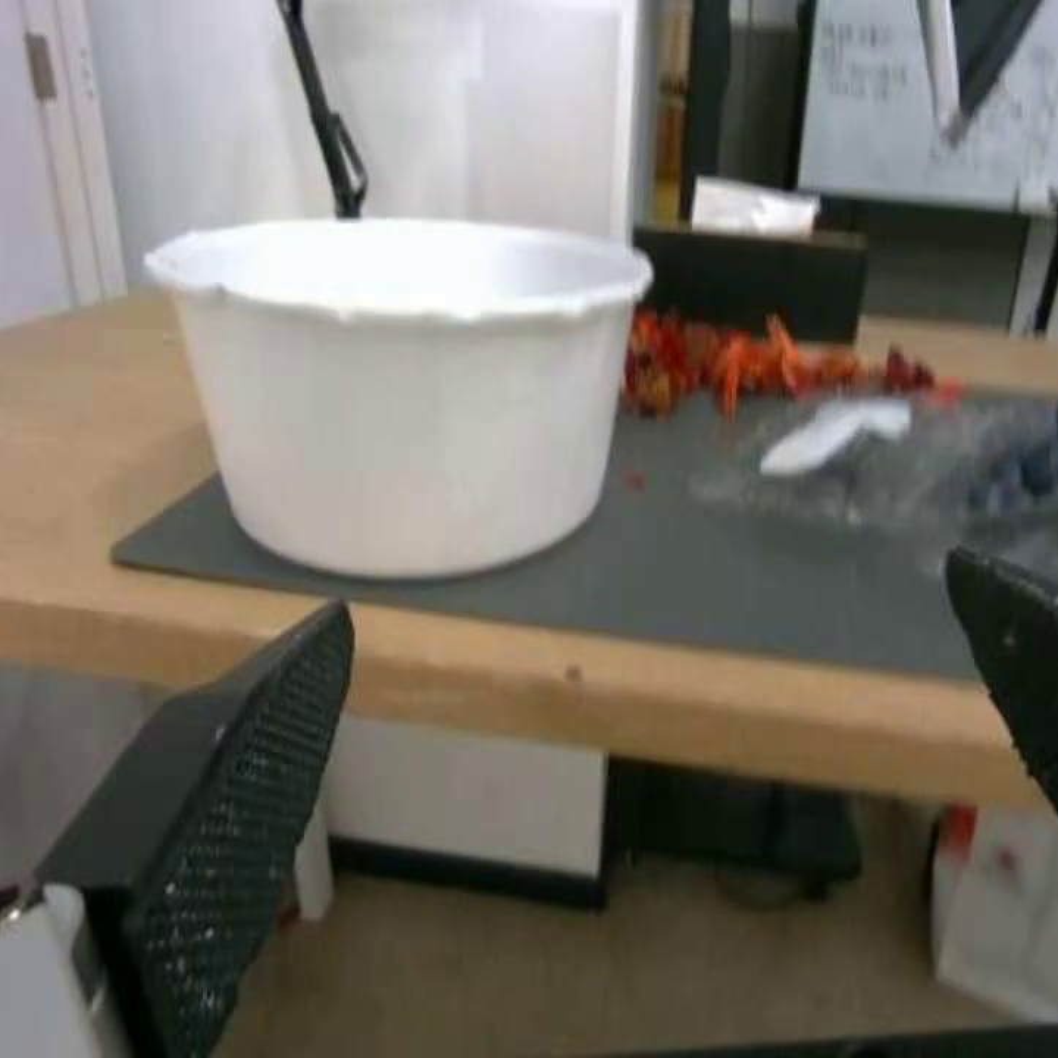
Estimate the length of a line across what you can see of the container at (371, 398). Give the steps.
Physical size ≈ 17.8 cm
Edge pixels: (200, 398), (616, 398)
Apparent size = 616 − 200 = 416 px
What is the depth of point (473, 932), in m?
1.153
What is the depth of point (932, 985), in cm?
110.4
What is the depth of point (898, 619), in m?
0.307
